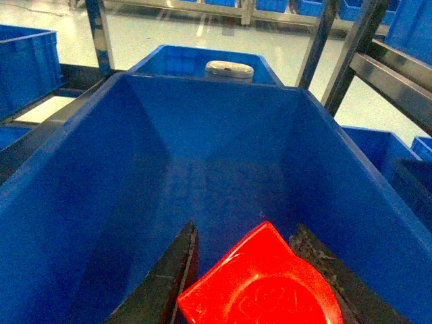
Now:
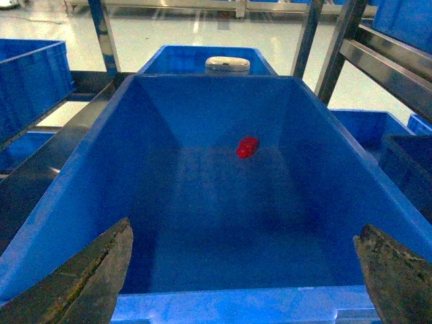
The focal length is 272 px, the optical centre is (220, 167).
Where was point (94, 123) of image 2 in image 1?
[61, 127]
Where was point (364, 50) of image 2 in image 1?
[377, 66]
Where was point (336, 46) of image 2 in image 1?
[346, 59]
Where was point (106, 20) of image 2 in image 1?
[101, 14]
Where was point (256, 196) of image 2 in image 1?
[251, 221]
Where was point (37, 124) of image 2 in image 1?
[16, 118]
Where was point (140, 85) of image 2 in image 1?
[128, 85]
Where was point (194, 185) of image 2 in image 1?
[182, 203]
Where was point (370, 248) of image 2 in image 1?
on the gripper
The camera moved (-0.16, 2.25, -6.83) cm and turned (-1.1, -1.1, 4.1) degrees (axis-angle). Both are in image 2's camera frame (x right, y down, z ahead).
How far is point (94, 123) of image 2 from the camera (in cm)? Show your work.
In image 1: (61, 127)
Lens distortion: small
Without the rotation = (61, 127) rotated by (1.1, 1.1, -4.1) degrees = (65, 133)
Shift in x = 65 − 94 = -29 px
Pixels from centre = 65 − 220 = -155 px
Depth = (focal length × move right − pixels from centre × move ahead) / shift = (272 × (-0.16) − (-155) × (-6.83)) / (-29) = (-43.52 − 1058.65) / (-29) = -1102.17 / (-29) = 38.0 cm
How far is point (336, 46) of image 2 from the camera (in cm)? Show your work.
In image 1: (346, 59)
Lens distortion: small
Without the rotation = (346, 59) rotated by (1.1, 1.1, -4.1) degrees = (345, 43)
Shift in x = 345 − 336 = 9 px, too small to triangulate
Estimated depth ≈ 88.1 cm
